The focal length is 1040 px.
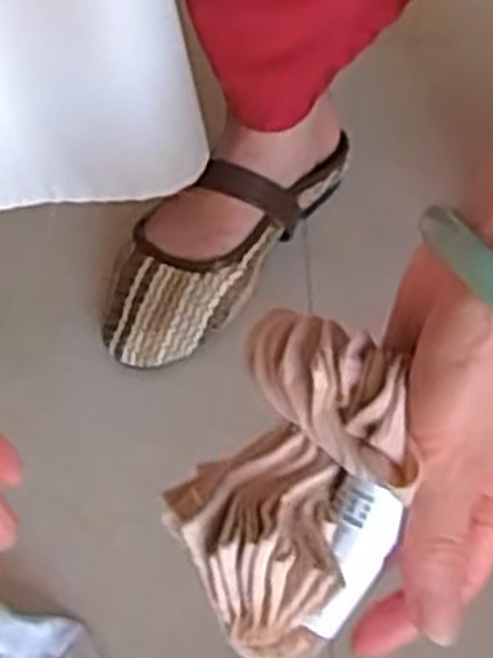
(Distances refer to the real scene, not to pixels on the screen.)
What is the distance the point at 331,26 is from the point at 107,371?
0.250 metres

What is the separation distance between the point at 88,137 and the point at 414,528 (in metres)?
0.288

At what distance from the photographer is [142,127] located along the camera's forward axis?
1.769ft

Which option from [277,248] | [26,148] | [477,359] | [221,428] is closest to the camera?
[477,359]

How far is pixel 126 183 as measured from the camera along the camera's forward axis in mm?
572

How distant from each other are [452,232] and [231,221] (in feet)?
1.139

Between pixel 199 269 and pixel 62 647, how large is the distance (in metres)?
0.245

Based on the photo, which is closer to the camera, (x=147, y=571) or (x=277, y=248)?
(x=147, y=571)

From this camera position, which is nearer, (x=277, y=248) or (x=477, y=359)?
(x=477, y=359)

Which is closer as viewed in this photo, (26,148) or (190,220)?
(26,148)

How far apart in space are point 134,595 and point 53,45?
288 mm

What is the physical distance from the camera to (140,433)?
63.3cm

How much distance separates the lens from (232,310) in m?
0.668

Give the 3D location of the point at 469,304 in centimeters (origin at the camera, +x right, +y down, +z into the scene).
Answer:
(6.7, -0.8, 31.9)

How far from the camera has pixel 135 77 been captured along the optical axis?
510mm

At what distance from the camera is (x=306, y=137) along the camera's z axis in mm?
678

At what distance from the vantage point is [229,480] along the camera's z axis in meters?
0.340

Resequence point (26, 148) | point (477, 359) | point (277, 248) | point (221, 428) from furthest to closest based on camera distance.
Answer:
point (277, 248), point (221, 428), point (26, 148), point (477, 359)

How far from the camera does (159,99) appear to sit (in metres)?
0.529

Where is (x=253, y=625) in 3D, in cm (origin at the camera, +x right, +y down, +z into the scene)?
(0.2, 9.0, 32.3)

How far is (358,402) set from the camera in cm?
33.9

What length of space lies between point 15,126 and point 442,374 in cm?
29.1

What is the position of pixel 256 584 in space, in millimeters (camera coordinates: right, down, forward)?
(3, 77, 320)
